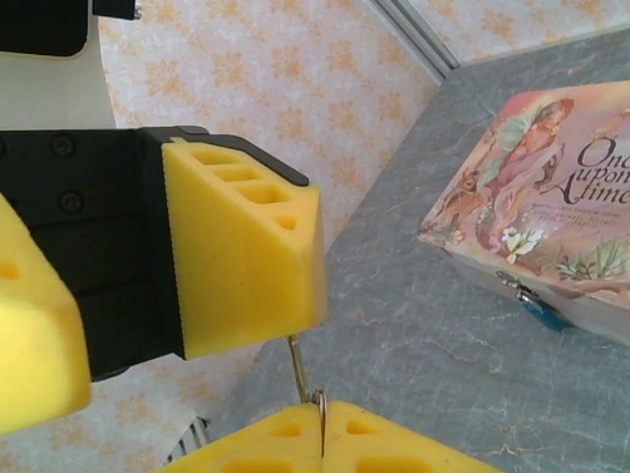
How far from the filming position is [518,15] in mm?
671

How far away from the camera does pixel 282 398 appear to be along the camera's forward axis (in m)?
0.633

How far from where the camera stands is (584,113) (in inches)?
15.30

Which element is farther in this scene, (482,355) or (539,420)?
(482,355)

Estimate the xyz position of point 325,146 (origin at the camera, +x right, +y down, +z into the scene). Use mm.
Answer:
(18, -148, 808)

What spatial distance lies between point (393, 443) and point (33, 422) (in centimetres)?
4.9

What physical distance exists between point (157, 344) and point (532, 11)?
0.692 meters

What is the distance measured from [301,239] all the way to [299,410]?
0.031 metres

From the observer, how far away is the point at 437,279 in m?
0.542

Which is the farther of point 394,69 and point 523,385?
point 394,69

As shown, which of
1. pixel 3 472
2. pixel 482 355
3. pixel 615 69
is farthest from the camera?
pixel 3 472

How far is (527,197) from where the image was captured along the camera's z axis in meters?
0.384

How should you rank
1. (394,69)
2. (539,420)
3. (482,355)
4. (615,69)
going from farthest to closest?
1. (394,69)
2. (615,69)
3. (482,355)
4. (539,420)

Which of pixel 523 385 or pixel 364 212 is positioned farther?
pixel 364 212

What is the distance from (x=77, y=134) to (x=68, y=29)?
0.027m

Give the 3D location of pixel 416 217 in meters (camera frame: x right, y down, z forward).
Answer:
(0.133, -0.025, 0.646)

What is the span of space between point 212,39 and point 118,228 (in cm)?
64.6

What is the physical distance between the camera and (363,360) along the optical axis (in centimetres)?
55.5

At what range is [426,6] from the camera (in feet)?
2.552

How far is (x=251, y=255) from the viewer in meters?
0.098

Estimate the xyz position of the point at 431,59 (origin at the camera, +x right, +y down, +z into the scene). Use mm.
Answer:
(200, -304, 840)

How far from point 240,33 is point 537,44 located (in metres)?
0.428

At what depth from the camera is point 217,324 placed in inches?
4.55
